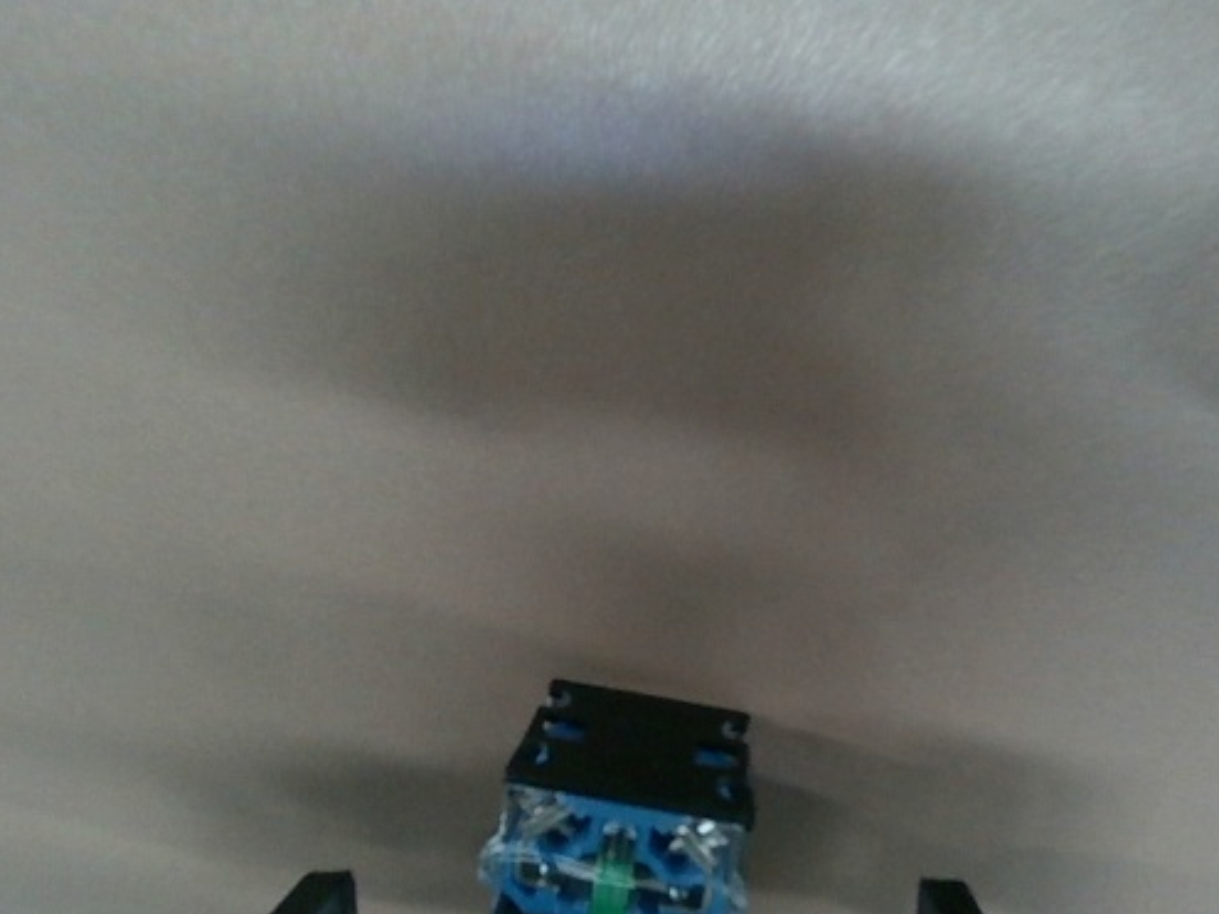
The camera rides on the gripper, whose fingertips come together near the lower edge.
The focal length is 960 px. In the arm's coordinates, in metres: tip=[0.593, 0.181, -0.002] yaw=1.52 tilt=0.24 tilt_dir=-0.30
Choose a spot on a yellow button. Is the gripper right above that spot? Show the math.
Yellow button: pixel (616, 905)
Spot straight below the gripper: (645, 900)
Error right in the picture: about 0.000 m
Error up in the picture: about 0.021 m
Picture right, in the arm's axes = (cos(yaw), sin(yaw)) = (cos(1.52), sin(1.52)) = (0.051, 0.999)
Picture up, in the arm's axes = (-sin(yaw), cos(yaw)) = (-0.999, 0.051)
Move = error right * picture right + error up * picture up = 0.000 * (0.051, 0.999) + 0.021 * (-0.999, 0.051) = (-0.021, 0.001) m
New position = tip + move = (0.593, 0.181) + (-0.021, 0.001) = (0.572, 0.182) m
Distance to move = sqrt((-0.021)^2 + 0.001^2) = 0.021 m
Lined up (within 0.02 m)? 0.021 >= 0.02, so no
